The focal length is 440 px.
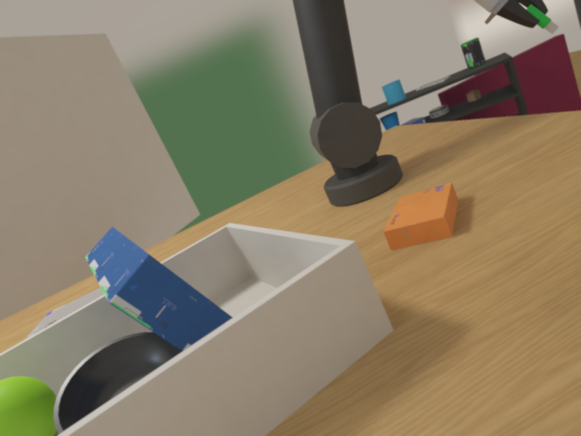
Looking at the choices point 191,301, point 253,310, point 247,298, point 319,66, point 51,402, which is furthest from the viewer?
point 319,66

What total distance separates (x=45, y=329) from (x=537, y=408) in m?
0.433

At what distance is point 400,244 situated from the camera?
0.439m

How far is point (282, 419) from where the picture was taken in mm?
280

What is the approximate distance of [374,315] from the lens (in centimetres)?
31.0

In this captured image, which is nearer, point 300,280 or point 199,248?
point 300,280

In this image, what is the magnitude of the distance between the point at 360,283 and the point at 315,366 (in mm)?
63

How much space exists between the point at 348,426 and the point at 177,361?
105mm

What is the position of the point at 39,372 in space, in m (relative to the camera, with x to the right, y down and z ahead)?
(-0.251, 0.155, 0.439)

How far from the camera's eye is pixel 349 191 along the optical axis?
63.8 centimetres

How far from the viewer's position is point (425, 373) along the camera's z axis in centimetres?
26.5

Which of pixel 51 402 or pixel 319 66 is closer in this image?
pixel 51 402

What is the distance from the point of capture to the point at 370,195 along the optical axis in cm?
63.3

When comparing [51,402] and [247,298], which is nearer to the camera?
[51,402]

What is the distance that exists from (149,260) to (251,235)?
180mm

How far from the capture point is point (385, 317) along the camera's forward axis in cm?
31.5

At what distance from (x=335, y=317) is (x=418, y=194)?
0.251 meters

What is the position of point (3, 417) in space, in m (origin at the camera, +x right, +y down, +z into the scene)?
(-0.221, 0.153, 0.336)

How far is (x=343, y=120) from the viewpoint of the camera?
0.615 m

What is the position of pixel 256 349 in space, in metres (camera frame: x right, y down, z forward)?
(-0.021, 0.081, 0.270)

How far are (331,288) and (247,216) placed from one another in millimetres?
616

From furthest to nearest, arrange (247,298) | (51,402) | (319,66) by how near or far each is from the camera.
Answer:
(319,66)
(247,298)
(51,402)

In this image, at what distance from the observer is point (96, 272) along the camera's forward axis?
35.4 centimetres
